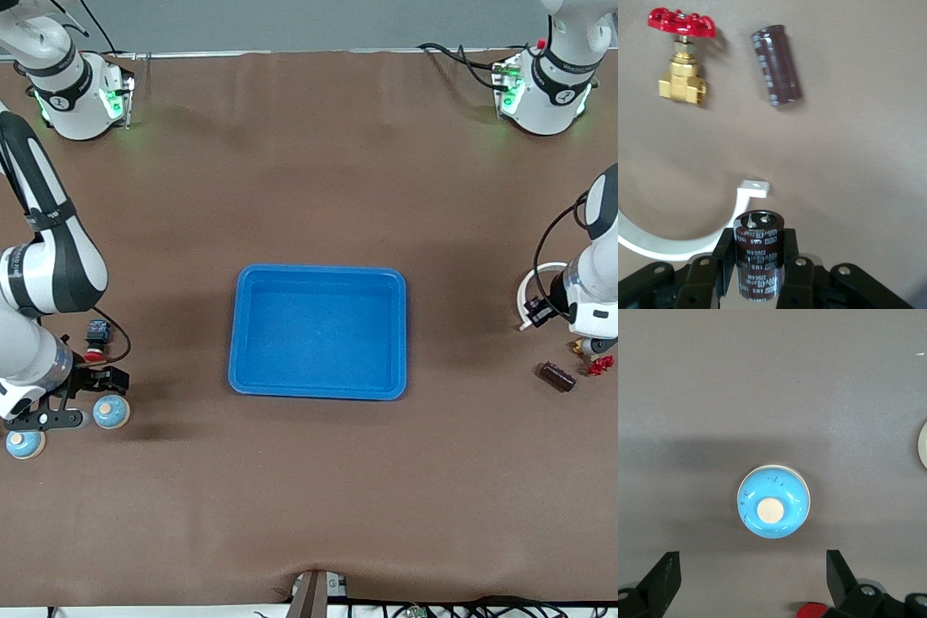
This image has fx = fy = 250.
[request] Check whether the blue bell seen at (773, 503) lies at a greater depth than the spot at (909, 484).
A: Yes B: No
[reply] B
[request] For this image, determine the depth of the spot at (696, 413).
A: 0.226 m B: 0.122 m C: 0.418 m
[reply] A
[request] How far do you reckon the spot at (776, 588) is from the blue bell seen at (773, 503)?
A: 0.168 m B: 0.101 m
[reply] B
